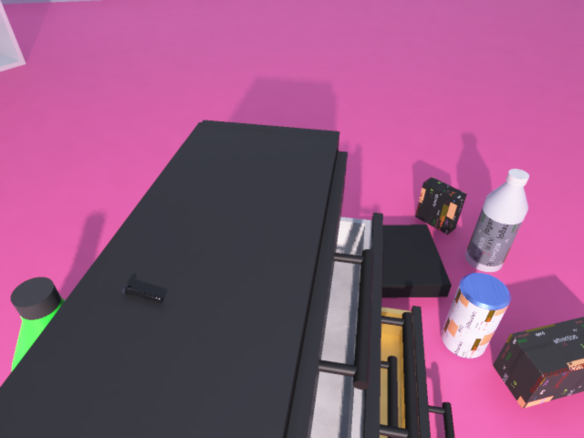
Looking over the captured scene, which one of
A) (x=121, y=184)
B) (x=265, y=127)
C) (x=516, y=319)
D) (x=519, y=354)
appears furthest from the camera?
(x=121, y=184)

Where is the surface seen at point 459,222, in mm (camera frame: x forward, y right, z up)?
(867, 346, -7)

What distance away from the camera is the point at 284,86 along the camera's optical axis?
1.410 metres

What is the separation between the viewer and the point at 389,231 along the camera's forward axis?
0.797 meters

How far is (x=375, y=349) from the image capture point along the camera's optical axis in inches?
14.32

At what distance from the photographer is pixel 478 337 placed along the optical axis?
586 mm

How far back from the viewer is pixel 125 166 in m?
1.028

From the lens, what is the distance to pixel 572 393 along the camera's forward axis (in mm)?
579

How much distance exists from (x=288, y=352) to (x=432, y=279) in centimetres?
50.7

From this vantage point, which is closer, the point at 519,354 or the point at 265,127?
the point at 265,127

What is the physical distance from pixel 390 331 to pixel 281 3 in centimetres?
213.9

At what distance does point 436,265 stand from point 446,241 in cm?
11.3

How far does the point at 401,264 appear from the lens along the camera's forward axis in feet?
2.396

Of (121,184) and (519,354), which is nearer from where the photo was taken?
(519,354)

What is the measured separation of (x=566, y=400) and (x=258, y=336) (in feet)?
1.754

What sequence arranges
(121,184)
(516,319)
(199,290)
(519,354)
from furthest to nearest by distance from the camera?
(121,184) > (516,319) > (519,354) > (199,290)

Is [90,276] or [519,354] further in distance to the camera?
[519,354]

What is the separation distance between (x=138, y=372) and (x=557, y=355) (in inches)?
20.82

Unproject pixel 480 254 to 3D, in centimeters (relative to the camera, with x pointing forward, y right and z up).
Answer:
(74.4, 33.4, -6.2)

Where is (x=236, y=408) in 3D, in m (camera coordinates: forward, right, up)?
(0.229, -0.030, -0.103)

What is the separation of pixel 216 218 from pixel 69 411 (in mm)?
173

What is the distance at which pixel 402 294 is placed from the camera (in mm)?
707

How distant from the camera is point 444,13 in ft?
6.986
